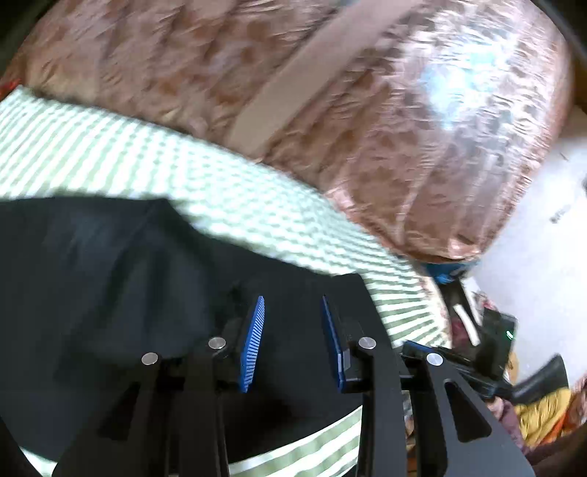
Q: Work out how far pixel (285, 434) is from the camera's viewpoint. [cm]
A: The depth is 15.0 cm.
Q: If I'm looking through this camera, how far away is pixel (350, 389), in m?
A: It's about 0.065 m away.
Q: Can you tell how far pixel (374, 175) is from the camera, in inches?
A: Roughly 21.8 in from the viewpoint.
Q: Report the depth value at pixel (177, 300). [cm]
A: 17.5 cm or so.
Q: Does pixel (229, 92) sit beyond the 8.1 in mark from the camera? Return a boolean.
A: True
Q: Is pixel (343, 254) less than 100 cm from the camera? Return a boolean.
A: True
